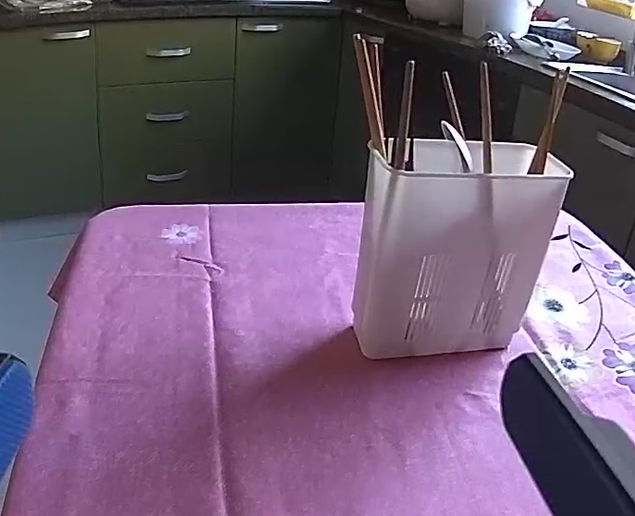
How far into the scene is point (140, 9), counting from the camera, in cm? 161.2
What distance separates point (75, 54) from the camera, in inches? 62.5
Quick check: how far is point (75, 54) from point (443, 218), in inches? 62.9
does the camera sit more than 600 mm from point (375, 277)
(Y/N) N.
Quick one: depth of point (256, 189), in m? 2.156
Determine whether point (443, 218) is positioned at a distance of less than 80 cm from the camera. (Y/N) Y.
